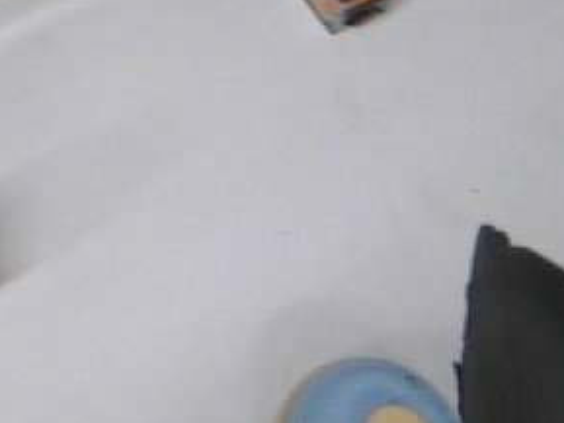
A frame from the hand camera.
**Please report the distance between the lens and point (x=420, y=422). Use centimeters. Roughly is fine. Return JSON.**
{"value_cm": 30}

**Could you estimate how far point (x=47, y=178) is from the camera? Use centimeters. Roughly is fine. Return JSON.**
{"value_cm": 35}

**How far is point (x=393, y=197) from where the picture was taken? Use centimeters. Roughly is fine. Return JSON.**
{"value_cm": 38}

